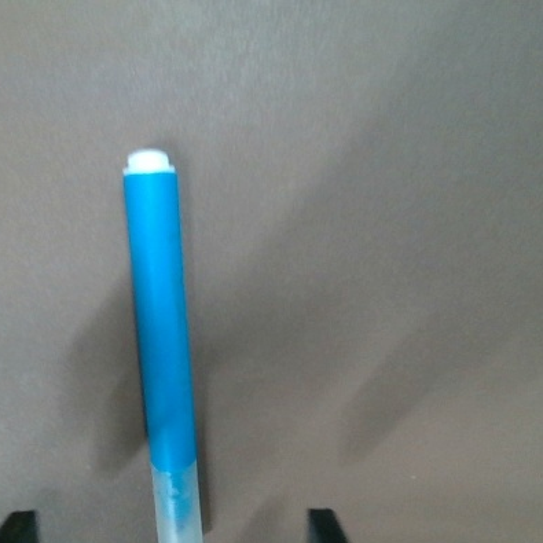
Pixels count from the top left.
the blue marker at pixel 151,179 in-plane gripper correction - Left: 0.5 centimeters, then up: 10.4 centimeters.
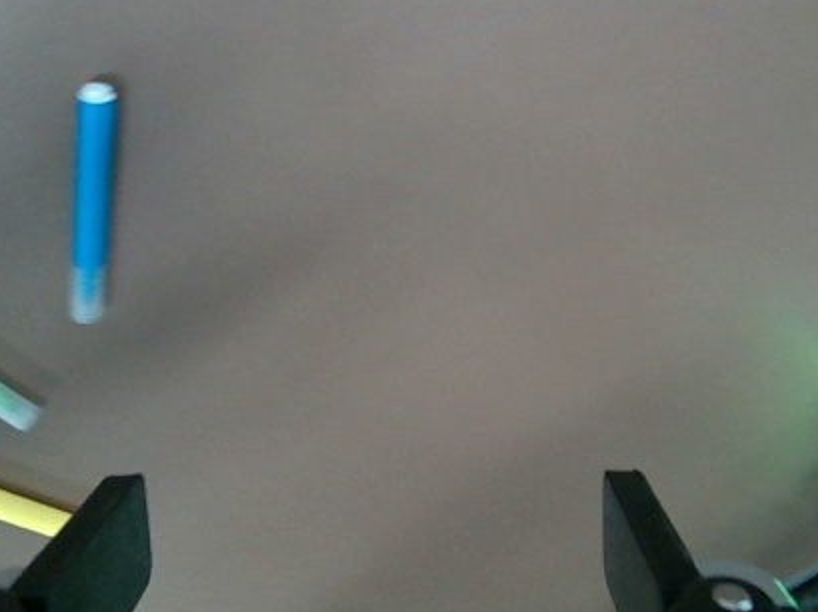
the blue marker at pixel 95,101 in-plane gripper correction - Left: 14.0 centimeters, then up: 8.4 centimeters.
